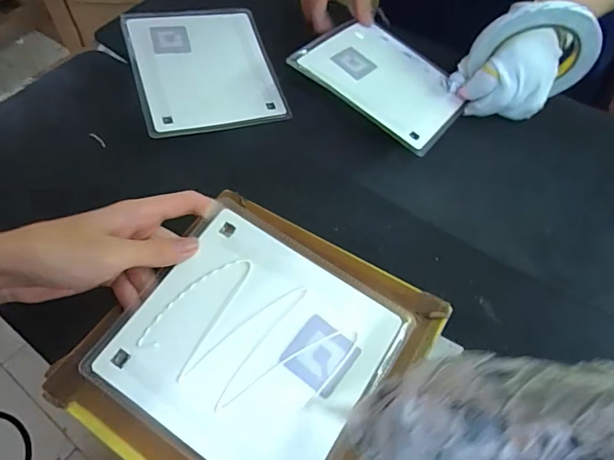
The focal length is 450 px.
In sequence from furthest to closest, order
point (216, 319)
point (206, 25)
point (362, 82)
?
point (206, 25) > point (362, 82) > point (216, 319)

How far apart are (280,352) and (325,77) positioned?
0.965 feet

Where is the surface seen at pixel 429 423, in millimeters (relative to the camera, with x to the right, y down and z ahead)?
(45, 71, 164)

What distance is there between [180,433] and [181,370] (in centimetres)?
3.8

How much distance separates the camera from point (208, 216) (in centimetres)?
34.2

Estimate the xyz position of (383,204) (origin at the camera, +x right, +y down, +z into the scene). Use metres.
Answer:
(0.076, -0.026, 0.449)

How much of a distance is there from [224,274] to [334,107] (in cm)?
23.7

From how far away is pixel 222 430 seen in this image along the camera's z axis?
0.276 metres

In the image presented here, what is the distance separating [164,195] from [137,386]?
132 mm

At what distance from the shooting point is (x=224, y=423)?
27.8cm

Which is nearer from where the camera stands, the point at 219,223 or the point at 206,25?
the point at 219,223

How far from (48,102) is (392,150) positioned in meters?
0.419

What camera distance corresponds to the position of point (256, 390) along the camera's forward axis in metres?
0.288

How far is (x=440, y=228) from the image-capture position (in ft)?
1.368

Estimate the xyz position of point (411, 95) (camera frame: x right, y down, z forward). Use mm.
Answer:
(111, -143, 473)

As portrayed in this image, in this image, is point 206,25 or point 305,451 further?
point 206,25

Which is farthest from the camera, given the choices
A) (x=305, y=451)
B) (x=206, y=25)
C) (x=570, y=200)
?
(x=206, y=25)

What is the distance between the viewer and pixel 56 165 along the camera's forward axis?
0.506 meters

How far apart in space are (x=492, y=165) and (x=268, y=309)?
284 millimetres

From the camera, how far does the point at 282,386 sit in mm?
290

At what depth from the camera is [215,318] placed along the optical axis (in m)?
0.310

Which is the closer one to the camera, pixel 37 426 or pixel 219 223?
pixel 219 223

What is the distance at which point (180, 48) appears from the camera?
0.504 meters
